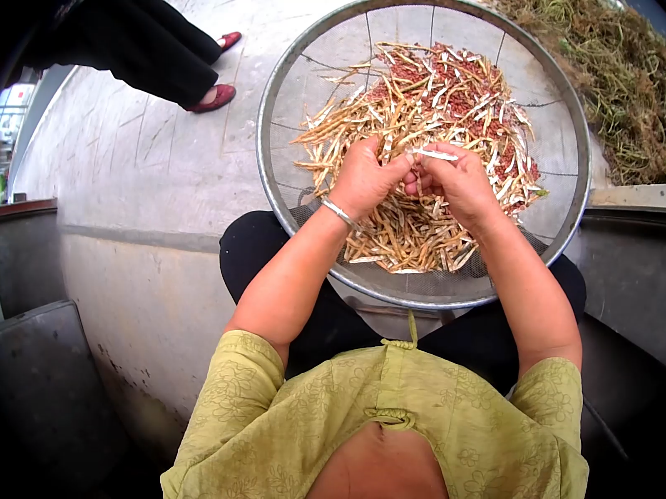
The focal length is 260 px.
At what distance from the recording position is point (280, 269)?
0.936ft

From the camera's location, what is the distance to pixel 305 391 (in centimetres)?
19.8

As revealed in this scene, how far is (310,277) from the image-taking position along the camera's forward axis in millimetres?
292

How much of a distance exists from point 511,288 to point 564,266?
6.09 inches

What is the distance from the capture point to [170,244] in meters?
0.945

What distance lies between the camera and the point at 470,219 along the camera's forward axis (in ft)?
0.808

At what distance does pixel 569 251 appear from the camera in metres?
0.599

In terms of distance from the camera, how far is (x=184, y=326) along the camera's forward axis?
105.1cm

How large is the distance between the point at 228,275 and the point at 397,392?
264mm

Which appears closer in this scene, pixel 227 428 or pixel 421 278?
pixel 227 428

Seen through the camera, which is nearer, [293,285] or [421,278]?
[293,285]

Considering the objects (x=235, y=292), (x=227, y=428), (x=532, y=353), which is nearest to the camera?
(x=227, y=428)

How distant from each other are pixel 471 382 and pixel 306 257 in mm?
229

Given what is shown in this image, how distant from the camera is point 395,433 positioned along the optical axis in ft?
0.645

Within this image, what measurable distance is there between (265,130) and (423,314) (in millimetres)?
646

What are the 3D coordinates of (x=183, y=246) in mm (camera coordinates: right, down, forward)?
(-609, -16, 922)

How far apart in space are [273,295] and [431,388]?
7.75 inches

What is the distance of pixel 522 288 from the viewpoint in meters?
0.225

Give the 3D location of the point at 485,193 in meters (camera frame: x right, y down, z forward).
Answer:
(0.154, -0.059, 0.226)

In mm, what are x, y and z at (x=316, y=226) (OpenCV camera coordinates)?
(-18, -24, 270)

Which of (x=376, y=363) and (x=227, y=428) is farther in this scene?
(x=376, y=363)

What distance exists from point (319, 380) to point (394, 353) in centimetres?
10.1

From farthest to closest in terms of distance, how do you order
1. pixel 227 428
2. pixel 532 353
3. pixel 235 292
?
pixel 235 292 > pixel 532 353 > pixel 227 428
